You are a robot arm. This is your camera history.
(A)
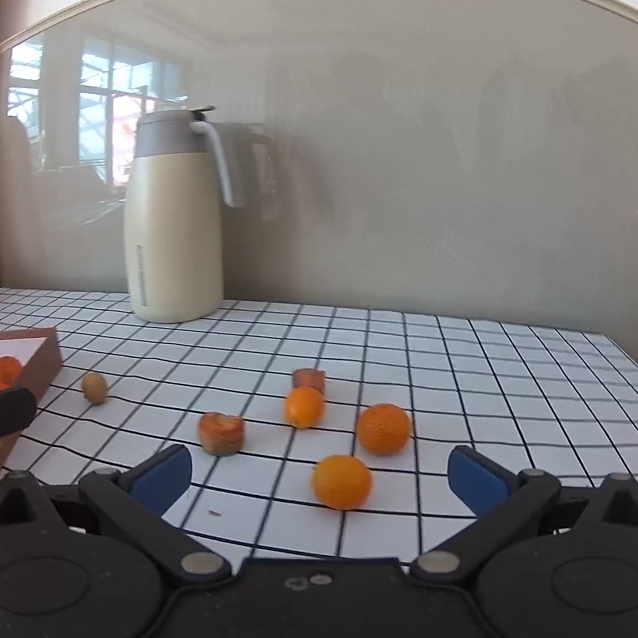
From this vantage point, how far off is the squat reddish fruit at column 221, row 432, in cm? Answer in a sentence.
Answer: From where the picture was taken, the squat reddish fruit at column 221, row 432 is about 28 centimeters away.
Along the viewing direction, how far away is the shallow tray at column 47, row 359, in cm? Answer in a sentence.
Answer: The distance between the lens and the shallow tray at column 47, row 359 is 34 centimeters.
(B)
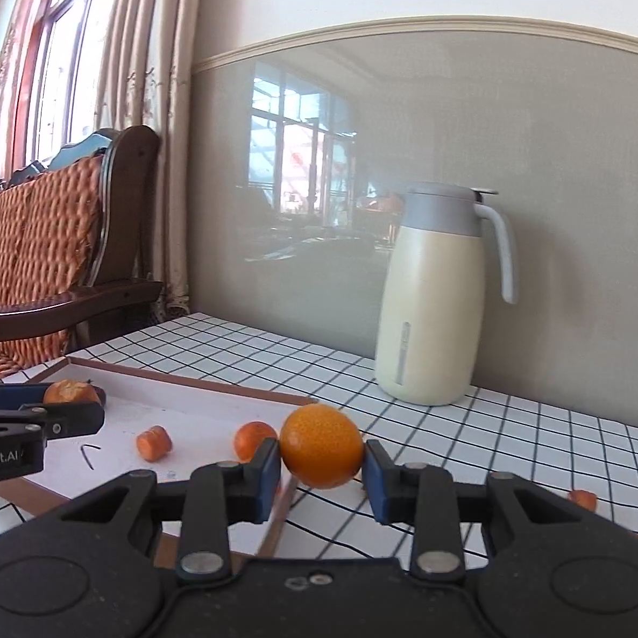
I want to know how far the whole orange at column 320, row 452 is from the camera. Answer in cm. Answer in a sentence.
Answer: The whole orange at column 320, row 452 has a depth from the camera of 13 centimeters.
